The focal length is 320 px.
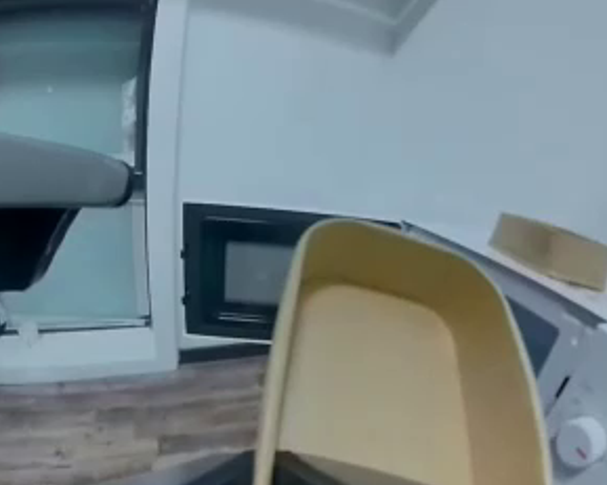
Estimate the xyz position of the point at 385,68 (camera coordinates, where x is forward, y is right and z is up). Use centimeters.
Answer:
(145.0, 39.6, 83.5)

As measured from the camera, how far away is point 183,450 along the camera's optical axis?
0.984 meters

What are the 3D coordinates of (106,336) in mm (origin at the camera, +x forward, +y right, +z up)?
(1429, -1042, -478)

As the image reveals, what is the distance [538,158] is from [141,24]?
5.398 ft

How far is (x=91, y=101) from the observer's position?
1.243 m

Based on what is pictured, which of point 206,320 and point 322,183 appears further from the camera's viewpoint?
point 322,183

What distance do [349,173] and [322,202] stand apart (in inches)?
7.65

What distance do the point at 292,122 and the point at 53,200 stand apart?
4.391 ft

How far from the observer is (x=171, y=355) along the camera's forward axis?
4.648ft

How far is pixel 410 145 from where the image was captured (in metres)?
1.351

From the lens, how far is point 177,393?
1.275 meters

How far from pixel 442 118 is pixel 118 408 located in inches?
70.53

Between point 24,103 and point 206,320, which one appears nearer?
point 206,320

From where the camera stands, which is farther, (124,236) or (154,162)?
(124,236)

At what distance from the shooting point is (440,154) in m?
1.207

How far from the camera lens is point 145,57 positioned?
4.143 feet

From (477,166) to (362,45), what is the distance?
0.785m

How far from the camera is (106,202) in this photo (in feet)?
0.438

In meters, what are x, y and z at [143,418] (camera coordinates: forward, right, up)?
(1.086, -0.663, -0.726)

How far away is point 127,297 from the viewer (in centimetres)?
151.8

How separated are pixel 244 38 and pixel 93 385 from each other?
1.670 meters
